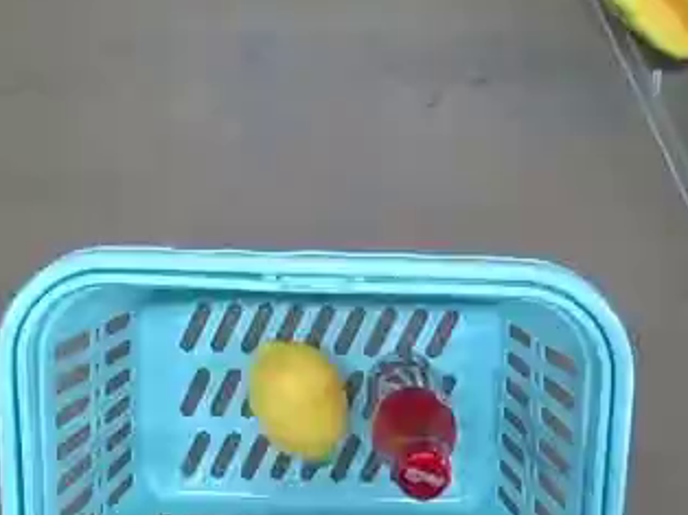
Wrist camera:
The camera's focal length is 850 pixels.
> Can you tell how far the yellow fruit seen at x=294, y=388 is from the camera, in m? Just the number.
0.554
> Could you tell me the width of the yellow fruit seen at x=294, y=388, in m? Just the number.
0.062
